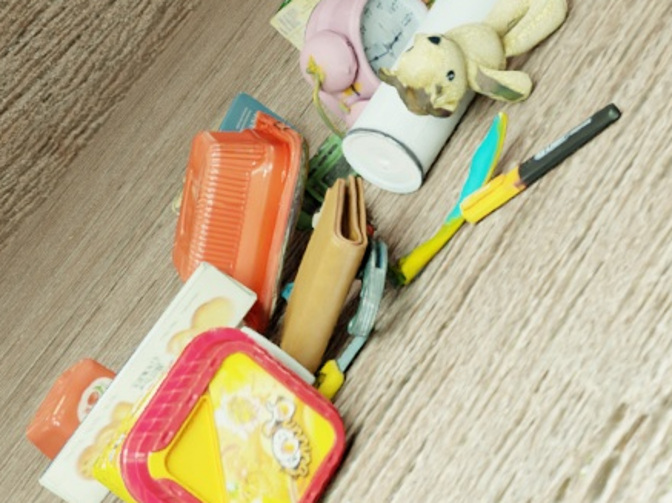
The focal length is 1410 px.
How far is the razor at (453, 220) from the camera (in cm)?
91.6
